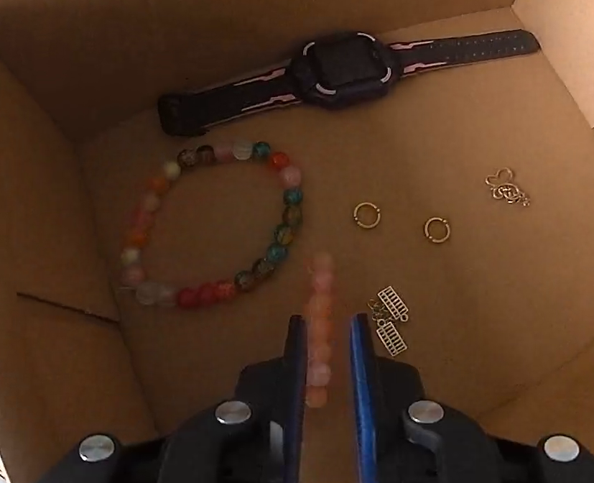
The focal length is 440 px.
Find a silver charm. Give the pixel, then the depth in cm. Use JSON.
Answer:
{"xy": [506, 188], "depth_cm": 21.4}

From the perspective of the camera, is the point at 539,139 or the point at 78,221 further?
the point at 539,139

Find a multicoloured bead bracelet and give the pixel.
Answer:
(211,227)

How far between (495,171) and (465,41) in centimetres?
8.6

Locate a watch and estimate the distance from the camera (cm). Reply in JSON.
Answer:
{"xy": [347, 72], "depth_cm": 21.4}

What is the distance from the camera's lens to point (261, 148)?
210 mm

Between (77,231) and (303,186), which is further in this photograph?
(303,186)

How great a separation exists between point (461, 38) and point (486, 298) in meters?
0.16

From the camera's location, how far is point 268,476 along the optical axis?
0.225 feet

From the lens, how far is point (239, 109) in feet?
0.71

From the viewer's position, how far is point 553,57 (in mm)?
231

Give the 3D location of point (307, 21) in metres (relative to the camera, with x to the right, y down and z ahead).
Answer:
(0.004, -0.112, 0.206)

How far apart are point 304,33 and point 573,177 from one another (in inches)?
6.81

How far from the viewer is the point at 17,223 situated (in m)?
0.13

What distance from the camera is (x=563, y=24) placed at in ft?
0.69

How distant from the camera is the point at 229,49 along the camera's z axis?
0.20 m

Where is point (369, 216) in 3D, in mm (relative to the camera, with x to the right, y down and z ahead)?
(35, -12, 209)

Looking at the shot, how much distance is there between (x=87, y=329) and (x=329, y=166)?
5.30 inches

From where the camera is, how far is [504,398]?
7.44 inches

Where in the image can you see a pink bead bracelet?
[318,330]

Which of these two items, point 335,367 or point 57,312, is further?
point 335,367
